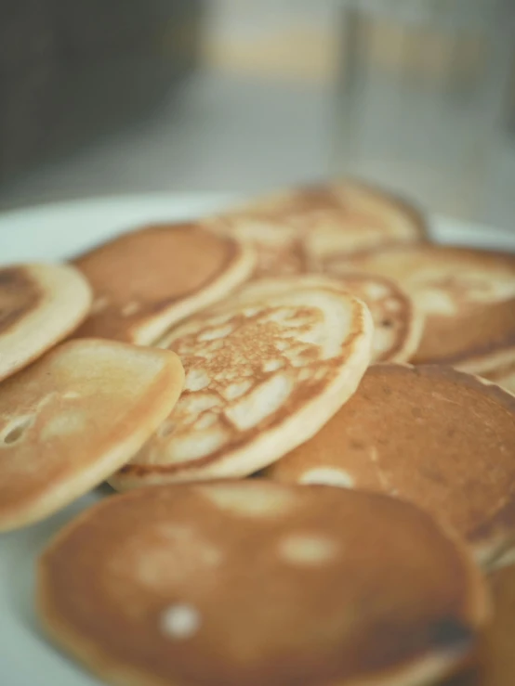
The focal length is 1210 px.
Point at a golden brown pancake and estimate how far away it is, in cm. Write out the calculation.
Pixel: (255, 381)
Edge pixels: (119, 489), (353, 298)
Apparent size = sqrt((353 - 119)**2 + (489 - 298)**2) = 302 px
Real size ~ 7.8 cm
Distance from the camera = focal length * real size / apparent size = 1210 * 7.8 / 302 = 31.3 cm
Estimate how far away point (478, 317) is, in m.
0.36
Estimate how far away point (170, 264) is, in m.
0.38
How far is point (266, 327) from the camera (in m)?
0.33
